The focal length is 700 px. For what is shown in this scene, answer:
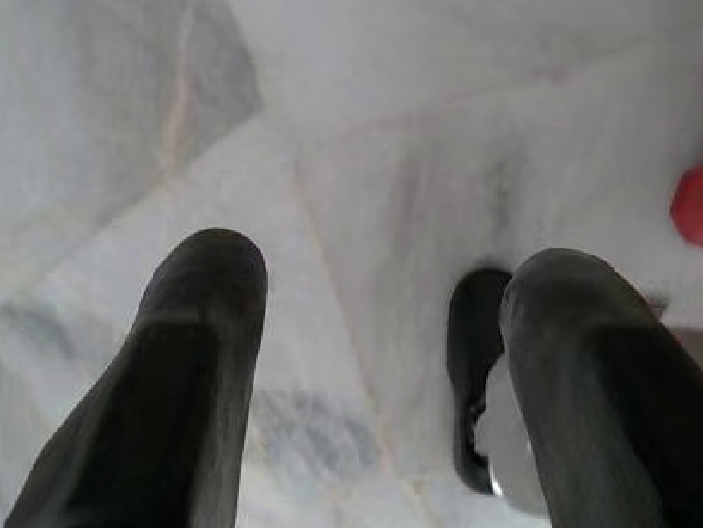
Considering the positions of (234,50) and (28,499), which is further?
(234,50)

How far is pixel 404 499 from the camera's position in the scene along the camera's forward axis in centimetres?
65.2

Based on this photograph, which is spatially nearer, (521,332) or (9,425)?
(521,332)

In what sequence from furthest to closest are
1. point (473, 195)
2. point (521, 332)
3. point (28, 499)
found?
point (473, 195) → point (521, 332) → point (28, 499)

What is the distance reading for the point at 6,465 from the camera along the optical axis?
0.696 m

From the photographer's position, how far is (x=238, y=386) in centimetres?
8.1

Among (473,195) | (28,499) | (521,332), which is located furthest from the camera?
(473,195)

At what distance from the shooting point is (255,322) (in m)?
0.095

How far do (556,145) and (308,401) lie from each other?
1.058 feet

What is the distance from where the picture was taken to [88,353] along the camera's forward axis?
67.8 centimetres

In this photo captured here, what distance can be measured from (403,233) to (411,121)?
3.97 inches

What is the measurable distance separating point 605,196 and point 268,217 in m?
0.302

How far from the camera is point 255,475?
0.665 metres

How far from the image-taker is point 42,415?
688 millimetres

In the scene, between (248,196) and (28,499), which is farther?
(248,196)

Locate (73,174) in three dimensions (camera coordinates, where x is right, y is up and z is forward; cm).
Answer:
(-26.7, 8.5, 66.8)

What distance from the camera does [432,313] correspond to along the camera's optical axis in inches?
25.26

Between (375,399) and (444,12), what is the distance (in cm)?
35.5

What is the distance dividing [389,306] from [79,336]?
0.301 metres

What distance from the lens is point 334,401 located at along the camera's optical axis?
2.146ft

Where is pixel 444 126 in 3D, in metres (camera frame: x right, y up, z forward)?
(0.083, 0.123, 0.631)

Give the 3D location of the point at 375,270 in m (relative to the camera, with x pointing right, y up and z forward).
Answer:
(0.022, -0.007, 0.644)

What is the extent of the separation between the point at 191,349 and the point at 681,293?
630 millimetres
